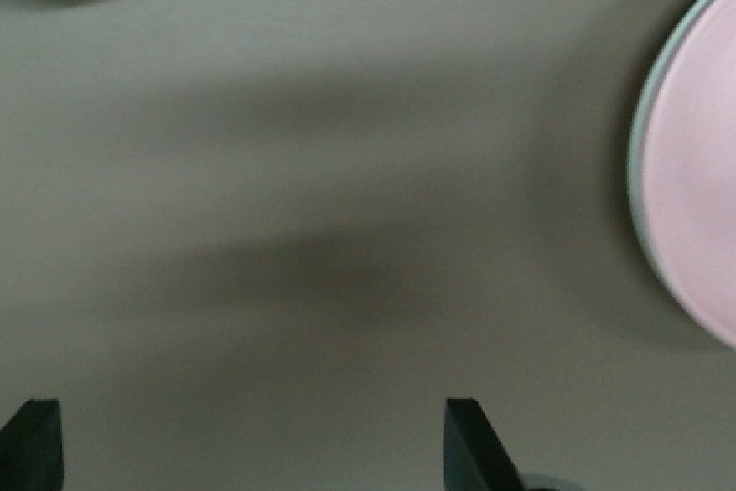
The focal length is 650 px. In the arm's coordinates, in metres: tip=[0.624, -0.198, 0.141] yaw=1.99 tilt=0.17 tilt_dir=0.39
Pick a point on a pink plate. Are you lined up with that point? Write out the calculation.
Pink plate: pixel (728, 153)
Where the gripper would land: (274, 218)
Offset right in the picture ≈ 0.206 m
Offset up in the picture ≈ 0.031 m
Picture right, in the arm's axes = (cos(yaw), sin(yaw)) = (cos(1.99), sin(1.99)) = (-0.407, 0.913)
Picture up, in the arm's axes = (-sin(yaw), cos(yaw)) = (-0.913, -0.407)
Move = offset right × picture right + offset up × picture up = 0.206 × (-0.407, 0.913) + 0.031 × (-0.913, -0.407) = (-0.112, 0.175) m
Goal = tip + move = (0.624, -0.198) + (-0.112, 0.175) = (0.512, -0.023) m
Length of the move = √((-0.112)² + 0.175²) = 0.208 m
Lined up (within 0.02 m)? 0.208 ≥ 0.02, so no
